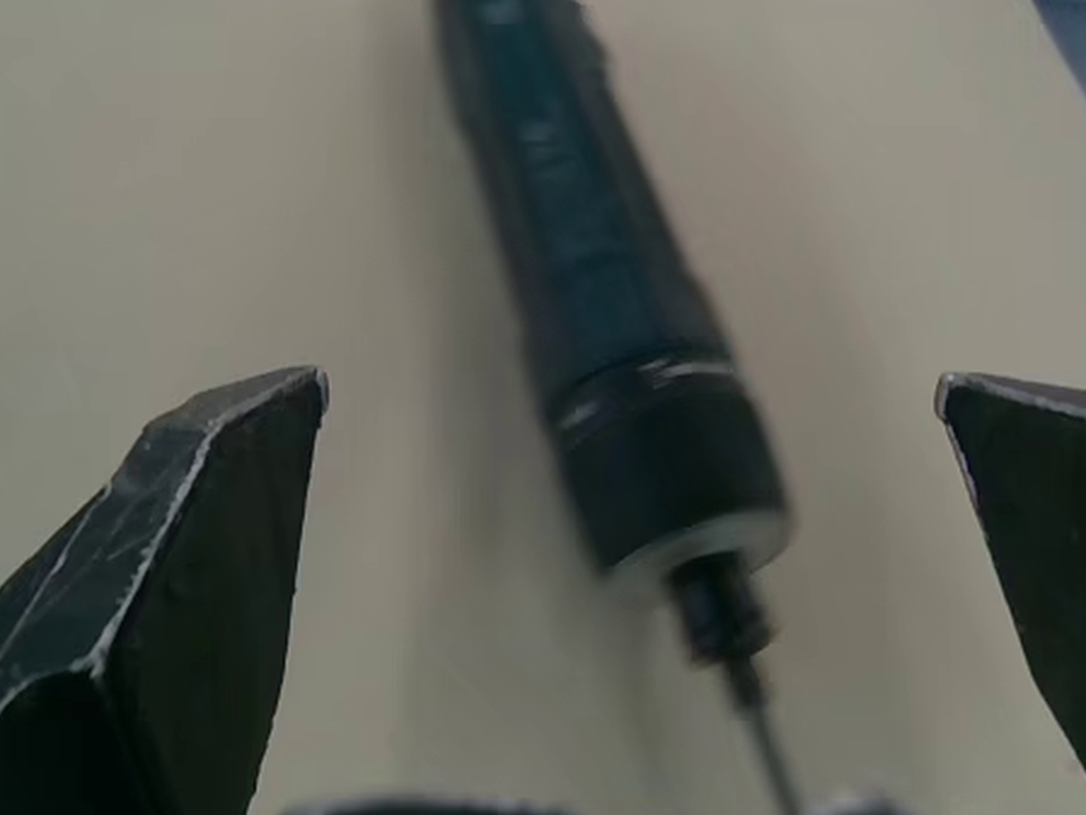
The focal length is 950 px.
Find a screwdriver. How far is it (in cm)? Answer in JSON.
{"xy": [596, 281], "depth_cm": 16.7}
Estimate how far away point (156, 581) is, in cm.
6.3
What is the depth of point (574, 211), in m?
0.18
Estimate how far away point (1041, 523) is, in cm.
8.5
